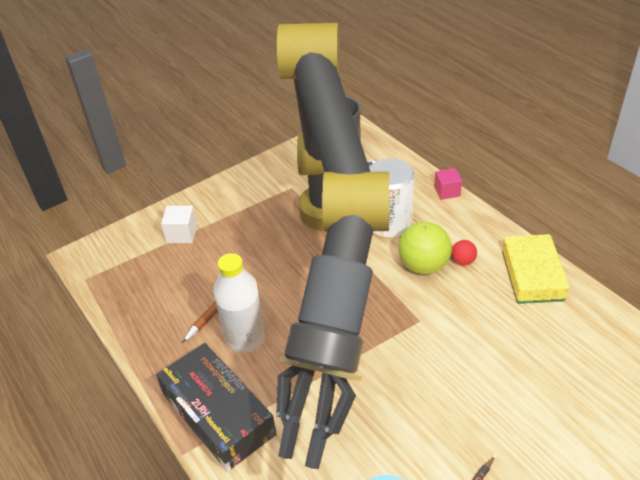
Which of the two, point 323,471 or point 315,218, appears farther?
point 315,218

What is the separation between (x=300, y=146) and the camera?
1.08 metres

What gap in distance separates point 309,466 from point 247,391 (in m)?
0.19

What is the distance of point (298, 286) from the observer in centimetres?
109.0

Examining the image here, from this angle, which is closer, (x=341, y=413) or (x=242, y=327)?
(x=341, y=413)

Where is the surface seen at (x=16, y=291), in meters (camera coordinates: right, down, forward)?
(-1.007, 0.171, 2.376)

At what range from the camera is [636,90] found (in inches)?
96.84

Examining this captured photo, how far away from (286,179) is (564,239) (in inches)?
56.98

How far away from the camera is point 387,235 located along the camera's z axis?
114.8 cm

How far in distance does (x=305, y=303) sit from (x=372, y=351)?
0.26 metres

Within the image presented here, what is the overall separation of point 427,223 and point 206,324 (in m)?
0.36

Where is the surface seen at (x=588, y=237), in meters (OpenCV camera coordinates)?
(0.906, -0.008, 2.416)

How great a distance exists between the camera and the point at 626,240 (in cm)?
239.7

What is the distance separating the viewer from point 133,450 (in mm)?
1934

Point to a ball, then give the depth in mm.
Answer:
(464, 252), 1077 mm

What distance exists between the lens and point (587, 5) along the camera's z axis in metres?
3.56

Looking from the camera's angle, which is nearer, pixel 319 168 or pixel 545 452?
pixel 545 452

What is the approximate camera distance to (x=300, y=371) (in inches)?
30.54

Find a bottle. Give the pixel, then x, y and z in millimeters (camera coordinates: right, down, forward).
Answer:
(238, 306), at (-106, 87, 935)
